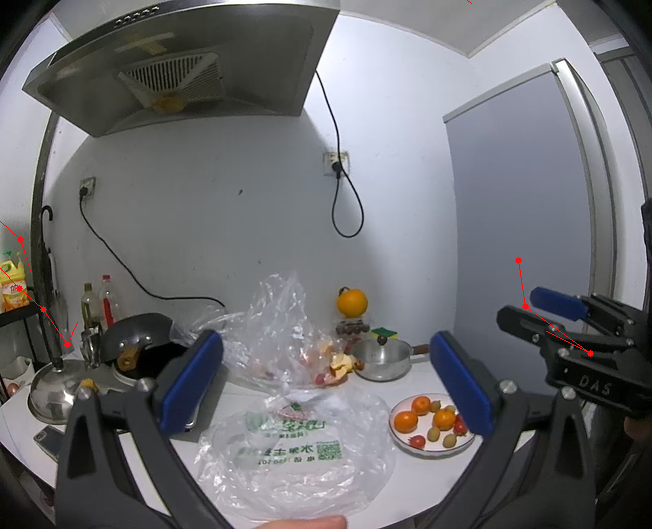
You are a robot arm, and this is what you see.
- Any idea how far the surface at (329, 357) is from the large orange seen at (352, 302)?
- Measured point to point, the surface at (329, 357) and the large orange seen at (352, 302) are 18.1 centimetres apart.
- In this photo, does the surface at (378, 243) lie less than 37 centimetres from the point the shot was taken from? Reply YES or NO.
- NO.
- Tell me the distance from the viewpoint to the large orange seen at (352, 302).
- Measured from the camera, the large orange seen at (352, 302) is 74.5 centimetres away.
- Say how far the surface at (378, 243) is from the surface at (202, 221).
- The actual distance between the surface at (378, 243) and the surface at (202, 221) is close to 62.1 centimetres.
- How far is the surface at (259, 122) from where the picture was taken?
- The distance between the lens and the surface at (259, 122) is 76.7 centimetres.
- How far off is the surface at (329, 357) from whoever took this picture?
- Seen from the camera, the surface at (329, 357) lies at a depth of 66.0 centimetres.
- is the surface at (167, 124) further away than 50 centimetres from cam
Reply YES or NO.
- YES.
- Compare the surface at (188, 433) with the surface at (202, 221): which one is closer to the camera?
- Of the surface at (188, 433) and the surface at (202, 221), the lower depth value goes to the surface at (188, 433).
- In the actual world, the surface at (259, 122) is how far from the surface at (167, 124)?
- distance from the surface at (259, 122) to the surface at (167, 124) is roughly 35.8 centimetres
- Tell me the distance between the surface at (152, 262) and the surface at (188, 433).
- The 3D distance between the surface at (152, 262) and the surface at (188, 433) comes to 59.0 centimetres.
